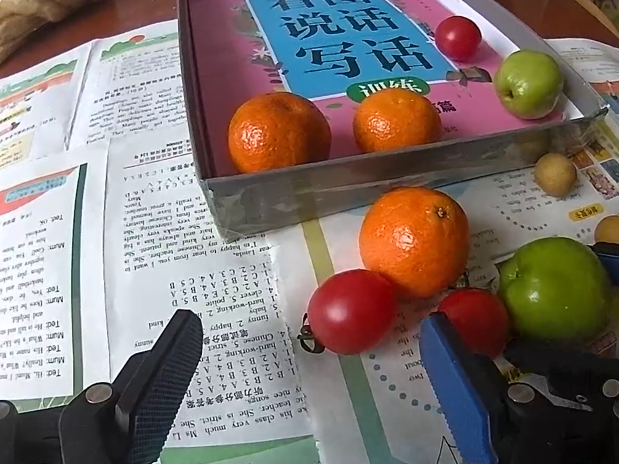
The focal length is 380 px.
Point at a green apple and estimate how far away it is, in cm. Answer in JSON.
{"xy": [553, 284], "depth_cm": 11.5}
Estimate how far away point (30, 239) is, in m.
0.16
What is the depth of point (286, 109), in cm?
14.0
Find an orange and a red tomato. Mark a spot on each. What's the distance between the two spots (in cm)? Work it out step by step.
Orange: pixel (416, 231), depth ≈ 12.3 cm
Red tomato: pixel (354, 308), depth ≈ 12.0 cm
Difference across the image ≈ 3.2 cm
Depth difference = 12.3 − 12.0 = 0.3 cm
Total distance = √(difference across the image² + depth difference²) = √(3.2² + 0.3²) = 3.2 cm
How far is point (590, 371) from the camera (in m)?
0.10
